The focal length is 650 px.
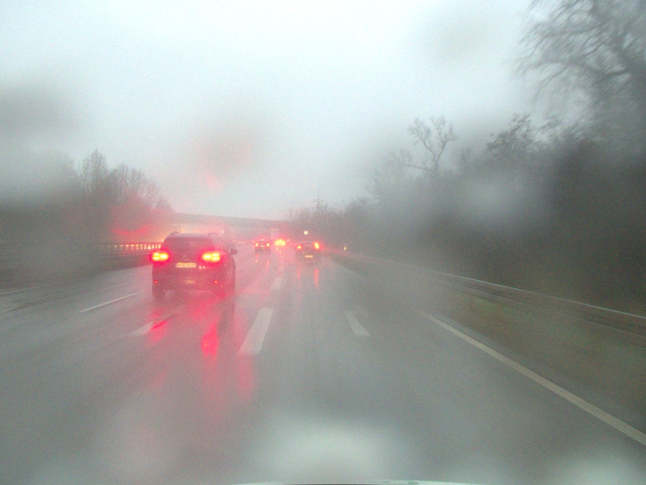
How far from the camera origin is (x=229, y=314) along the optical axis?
49.9 feet

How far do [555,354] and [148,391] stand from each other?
5.53 meters

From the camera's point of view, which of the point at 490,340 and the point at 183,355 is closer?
the point at 490,340

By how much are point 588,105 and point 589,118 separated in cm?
20

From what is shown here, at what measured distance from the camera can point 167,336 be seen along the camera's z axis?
14941 millimetres

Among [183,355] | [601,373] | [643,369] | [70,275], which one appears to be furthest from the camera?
[70,275]

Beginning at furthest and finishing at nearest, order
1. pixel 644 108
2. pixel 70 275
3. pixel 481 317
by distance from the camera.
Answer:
pixel 70 275, pixel 481 317, pixel 644 108

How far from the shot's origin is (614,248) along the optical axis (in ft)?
22.1

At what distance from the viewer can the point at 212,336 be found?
15181mm

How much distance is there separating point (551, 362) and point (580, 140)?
304 centimetres

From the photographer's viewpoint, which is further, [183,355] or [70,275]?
[70,275]

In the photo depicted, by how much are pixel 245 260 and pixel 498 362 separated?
7952 mm

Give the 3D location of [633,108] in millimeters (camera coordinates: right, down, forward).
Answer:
(3172, -1299, 6604)

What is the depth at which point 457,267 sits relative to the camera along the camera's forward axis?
4173 centimetres

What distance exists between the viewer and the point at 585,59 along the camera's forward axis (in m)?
6.58

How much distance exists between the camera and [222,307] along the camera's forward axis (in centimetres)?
1529

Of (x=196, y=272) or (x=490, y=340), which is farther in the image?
(x=196, y=272)

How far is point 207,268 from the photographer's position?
15225mm

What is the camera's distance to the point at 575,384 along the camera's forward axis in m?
6.98

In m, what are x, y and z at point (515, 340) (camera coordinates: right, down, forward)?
(3.02, 1.45, 10.17)

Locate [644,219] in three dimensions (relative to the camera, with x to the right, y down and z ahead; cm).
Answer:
(327, -22, 658)

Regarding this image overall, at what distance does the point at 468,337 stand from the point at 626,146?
5.08 m

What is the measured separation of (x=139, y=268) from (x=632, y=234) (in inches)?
437
